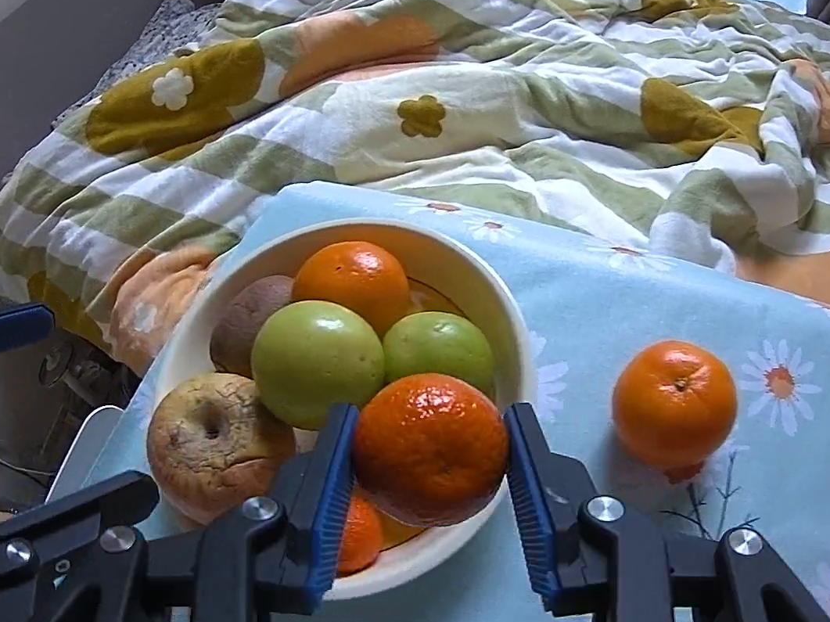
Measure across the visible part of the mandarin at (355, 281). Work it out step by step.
Real size ≈ 5.7 cm
Edges: (306, 260), (411, 305)
Size in pixels = √((411 − 306)² + (305 − 260)²) = 114 px
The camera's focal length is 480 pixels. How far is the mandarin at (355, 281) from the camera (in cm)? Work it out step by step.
Distance = focal length × real size / size in pixels = 480 × 5.7 / 114 = 24.0 cm
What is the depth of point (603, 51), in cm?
61.5
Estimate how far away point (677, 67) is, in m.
0.655
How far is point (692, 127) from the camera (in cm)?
52.5
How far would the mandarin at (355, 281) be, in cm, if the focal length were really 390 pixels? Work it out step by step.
Distance = focal length × real size / size in pixels = 390 × 5.7 / 114 = 19.5 cm
